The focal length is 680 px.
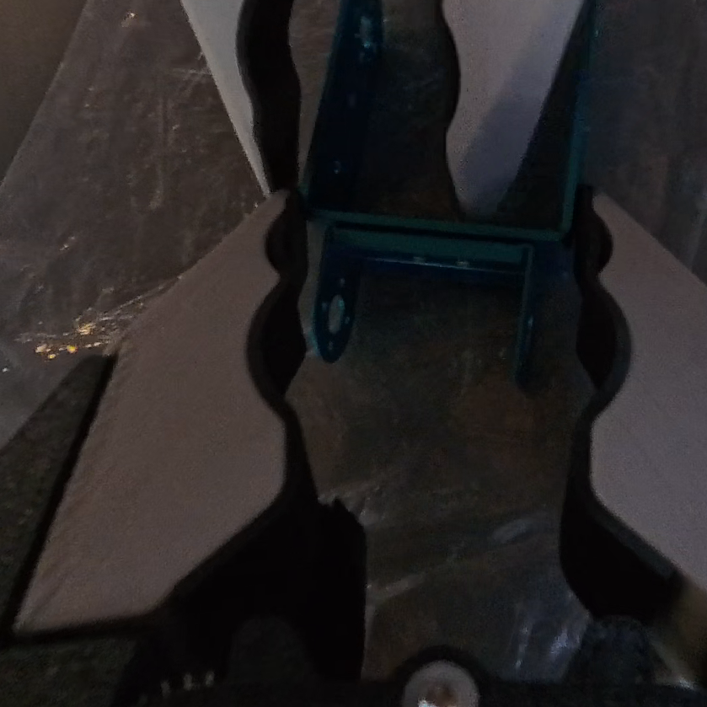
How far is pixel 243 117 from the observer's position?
137 millimetres

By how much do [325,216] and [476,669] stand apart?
0.321ft

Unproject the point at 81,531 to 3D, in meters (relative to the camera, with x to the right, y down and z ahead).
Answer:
(-0.026, 0.017, 0.076)

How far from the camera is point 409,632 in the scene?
0.483 ft

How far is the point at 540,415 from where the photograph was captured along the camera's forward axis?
144 millimetres

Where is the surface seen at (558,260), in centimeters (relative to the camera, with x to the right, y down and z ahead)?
(4.4, -2.0, 13.7)

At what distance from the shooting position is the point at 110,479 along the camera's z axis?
3.16 inches

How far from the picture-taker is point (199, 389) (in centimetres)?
9.0

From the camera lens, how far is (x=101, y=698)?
6.3 centimetres

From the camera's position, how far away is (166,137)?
18.5 centimetres

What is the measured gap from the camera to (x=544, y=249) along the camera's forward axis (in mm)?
129

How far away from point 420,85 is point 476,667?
5.52 inches

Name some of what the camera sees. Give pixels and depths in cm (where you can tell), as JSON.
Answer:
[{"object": "blue H-shaped metal bracket", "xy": [429, 233], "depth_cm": 13.3}, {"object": "clear plastic bag", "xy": [61, 154]}]
